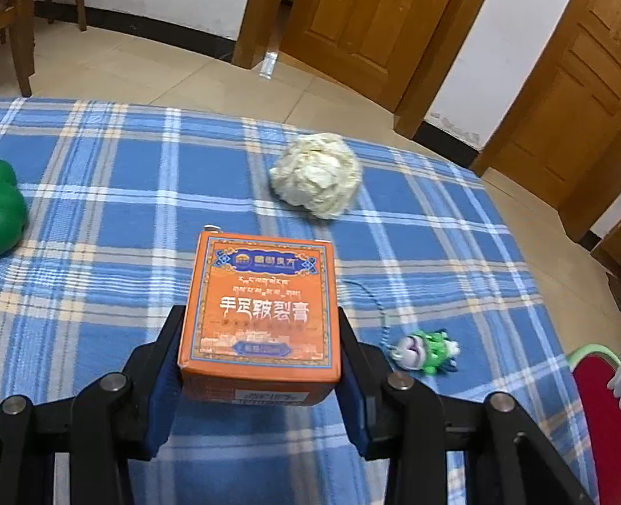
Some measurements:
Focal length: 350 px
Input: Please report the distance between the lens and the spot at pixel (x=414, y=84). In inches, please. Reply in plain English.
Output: The spot at pixel (x=414, y=84) lies at roughly 61 inches from the camera.
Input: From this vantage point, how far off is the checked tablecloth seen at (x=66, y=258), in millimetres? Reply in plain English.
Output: The checked tablecloth seen at (x=66, y=258) has a depth from the camera of 162 millimetres.
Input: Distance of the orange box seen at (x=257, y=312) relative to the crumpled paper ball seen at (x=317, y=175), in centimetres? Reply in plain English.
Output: The distance separating the crumpled paper ball seen at (x=317, y=175) and the orange box seen at (x=257, y=312) is roughly 14 centimetres.
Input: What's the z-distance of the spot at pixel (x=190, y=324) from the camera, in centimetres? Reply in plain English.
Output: The spot at pixel (x=190, y=324) appears at a camera distance of 9 centimetres.
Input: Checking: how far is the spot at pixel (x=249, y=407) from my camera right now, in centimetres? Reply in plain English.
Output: From where the picture was taken, the spot at pixel (x=249, y=407) is about 16 centimetres away.
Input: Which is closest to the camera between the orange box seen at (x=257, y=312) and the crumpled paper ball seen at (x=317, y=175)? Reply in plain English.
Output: Between the orange box seen at (x=257, y=312) and the crumpled paper ball seen at (x=317, y=175), the one that comes first in depth is the orange box.
